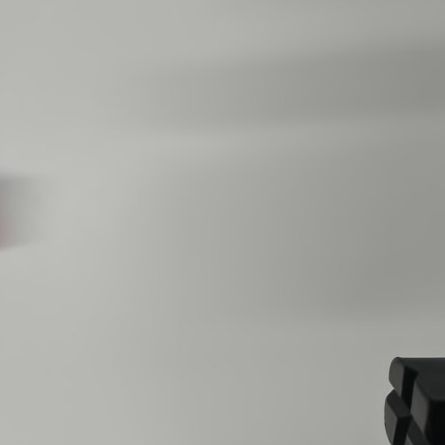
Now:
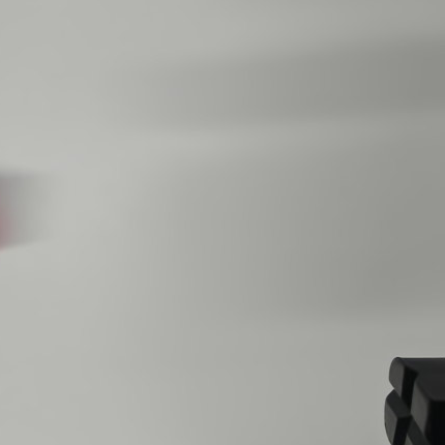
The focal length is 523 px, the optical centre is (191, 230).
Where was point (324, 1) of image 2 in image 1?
[313, 8]
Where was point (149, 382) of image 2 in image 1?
[141, 382]
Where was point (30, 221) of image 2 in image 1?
[24, 223]
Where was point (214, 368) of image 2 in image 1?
[205, 369]
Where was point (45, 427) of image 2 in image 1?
[38, 426]
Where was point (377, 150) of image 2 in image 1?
[365, 154]
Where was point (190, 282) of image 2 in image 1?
[182, 283]
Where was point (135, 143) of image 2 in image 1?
[127, 146]
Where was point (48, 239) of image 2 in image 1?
[41, 241]
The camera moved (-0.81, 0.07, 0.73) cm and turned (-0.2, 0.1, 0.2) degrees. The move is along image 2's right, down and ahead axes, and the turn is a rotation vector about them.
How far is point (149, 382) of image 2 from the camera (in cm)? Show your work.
Match in image 1: (141, 382)
Lens distortion: small
Corrected for the turn = (141, 382) rotated by (0.2, -0.1, -0.2) degrees = (141, 380)
Shift in x = 141 − 149 = -8 px, too small to triangulate
Depth by eye ≈ 47.8 cm
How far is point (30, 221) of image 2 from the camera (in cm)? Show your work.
Match in image 1: (24, 223)
Lens distortion: small
Corrected for the turn = (24, 223) rotated by (0.2, -0.1, -0.2) degrees = (23, 222)
Shift in x = 23 − 30 = -7 px, too small to triangulate
Depth by eye ≈ 45.1 cm
